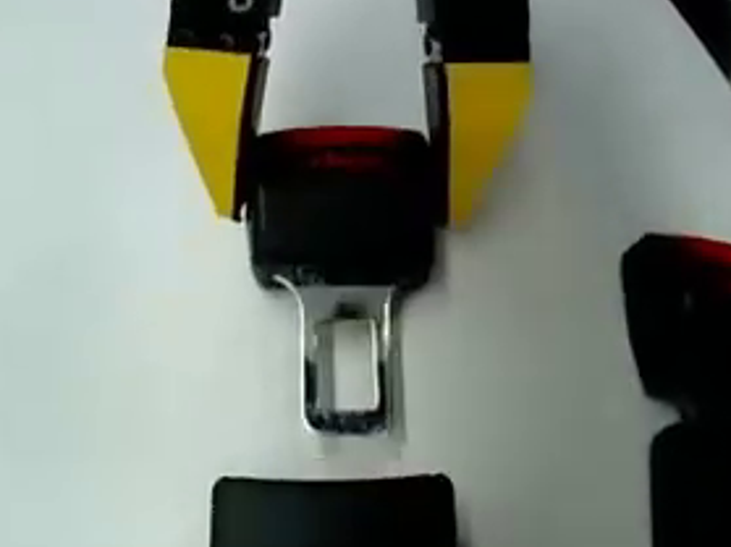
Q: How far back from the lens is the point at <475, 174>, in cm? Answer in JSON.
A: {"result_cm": 13.7}
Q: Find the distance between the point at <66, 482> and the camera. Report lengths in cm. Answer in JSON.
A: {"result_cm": 12.6}
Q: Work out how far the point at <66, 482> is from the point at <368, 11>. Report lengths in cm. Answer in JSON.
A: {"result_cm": 20.9}
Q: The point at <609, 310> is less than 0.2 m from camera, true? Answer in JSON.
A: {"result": true}
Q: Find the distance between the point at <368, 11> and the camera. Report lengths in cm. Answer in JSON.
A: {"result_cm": 22.0}
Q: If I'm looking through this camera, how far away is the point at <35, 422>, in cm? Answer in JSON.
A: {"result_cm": 13.4}
